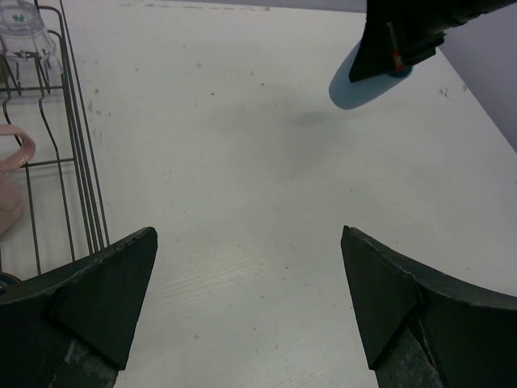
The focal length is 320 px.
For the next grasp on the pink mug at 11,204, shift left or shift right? I'd say left.
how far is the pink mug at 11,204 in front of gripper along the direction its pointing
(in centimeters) Looks like 11.6 centimeters.
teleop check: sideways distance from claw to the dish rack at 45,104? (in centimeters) Should be 26.9 centimeters to the left.
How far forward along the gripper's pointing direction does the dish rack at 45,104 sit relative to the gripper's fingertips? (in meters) Approximately 0.274 meters.
